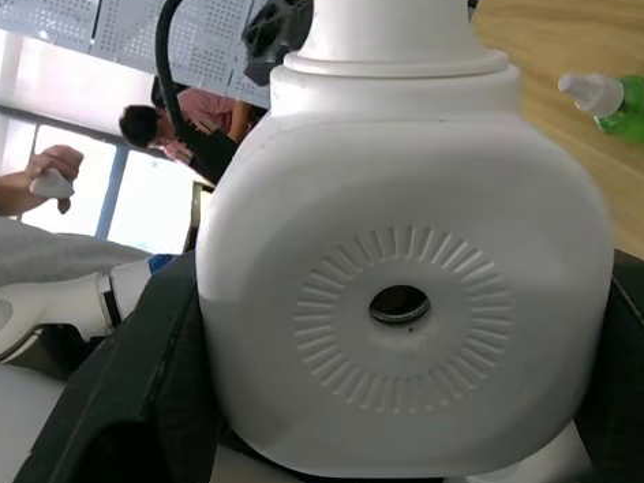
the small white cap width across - 1 in.
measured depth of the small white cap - 14 in.
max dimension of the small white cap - 2 in.
